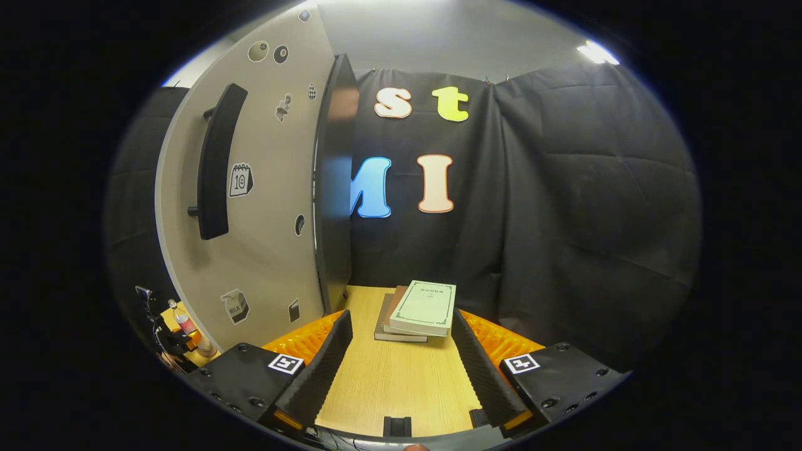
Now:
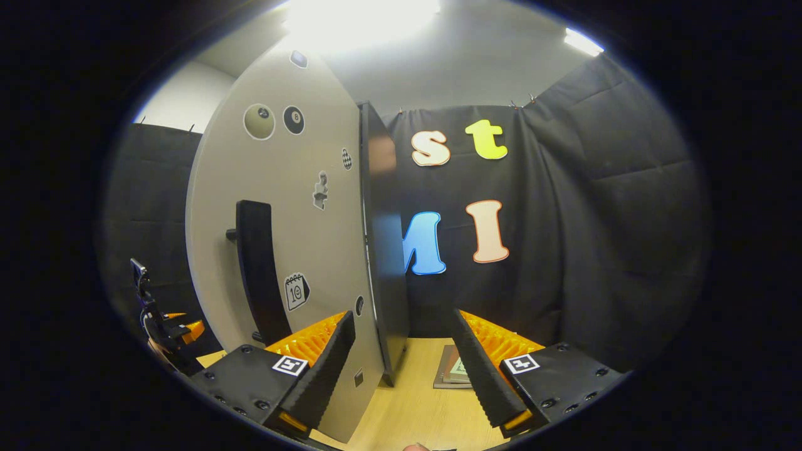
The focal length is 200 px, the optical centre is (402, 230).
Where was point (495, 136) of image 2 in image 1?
[459, 102]
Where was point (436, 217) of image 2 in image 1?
[387, 163]
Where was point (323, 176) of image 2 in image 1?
[288, 97]
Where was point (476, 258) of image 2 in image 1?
[421, 207]
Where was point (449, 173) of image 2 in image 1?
[407, 127]
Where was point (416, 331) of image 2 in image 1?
[358, 278]
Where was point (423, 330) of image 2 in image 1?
[364, 277]
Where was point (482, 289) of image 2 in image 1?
[424, 239]
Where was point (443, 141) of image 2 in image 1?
[408, 99]
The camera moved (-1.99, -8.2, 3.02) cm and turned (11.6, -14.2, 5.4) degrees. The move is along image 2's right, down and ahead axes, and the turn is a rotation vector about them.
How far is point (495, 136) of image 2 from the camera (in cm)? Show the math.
In image 1: (459, 102)
Lens distortion: too large to triangulate
Depth ≈ 77.9 cm
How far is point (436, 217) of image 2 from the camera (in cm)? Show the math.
In image 1: (387, 163)
Lens distortion: too large to triangulate
Depth ≈ 77.3 cm
